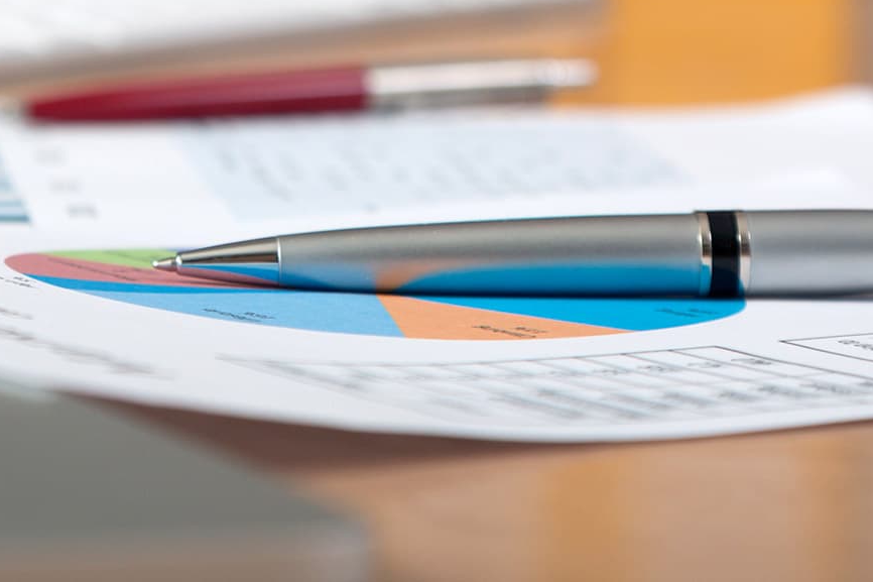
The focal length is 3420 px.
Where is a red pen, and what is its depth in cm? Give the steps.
Position in the image: (324, 92)
Opposite edges: (24, 107), (593, 76)
Apparent size = √((593 - 24)² + (107 - 76)²) = 570 px
True size ≈ 12.0 cm
Distance = focal length × true size / apparent size = 3420 × 12.0 / 570 = 72.0 cm
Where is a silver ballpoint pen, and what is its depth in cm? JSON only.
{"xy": [682, 257], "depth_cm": 47.3}
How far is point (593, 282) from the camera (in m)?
0.475
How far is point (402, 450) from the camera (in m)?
0.397
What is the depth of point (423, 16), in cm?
88.7
